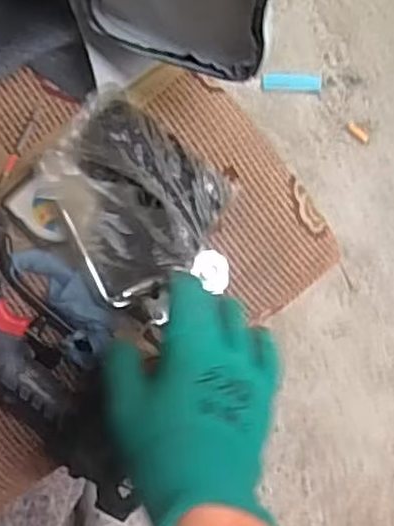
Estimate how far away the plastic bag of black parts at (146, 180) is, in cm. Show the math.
Edges: (49, 148), (192, 267)
Physical span ≈ 13.7 cm
Span in pixels = √((192 - 49)² + (267 - 148)²) = 186 px
Focal length ≈ 710 px
Depth = focal length × physical span / span in pixels = 710 × 13.7 / 186 = 52.3 cm
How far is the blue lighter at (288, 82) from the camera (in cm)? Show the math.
Edges: (260, 81), (323, 84)
Physical span ≈ 8.7 cm
Span in pixels = √((323 - 260)² + (84 - 81)²) = 63 px
Depth = focal length × physical span / span in pixels = 710 × 8.7 / 63 = 98.0 cm
